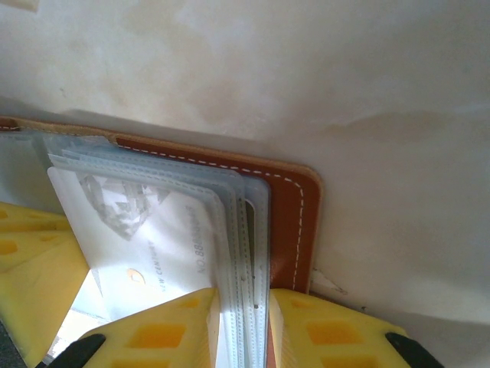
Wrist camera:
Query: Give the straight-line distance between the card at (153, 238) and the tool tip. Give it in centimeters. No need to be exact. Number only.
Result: 3
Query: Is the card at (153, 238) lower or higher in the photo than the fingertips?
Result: higher
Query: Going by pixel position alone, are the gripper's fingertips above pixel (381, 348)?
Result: yes
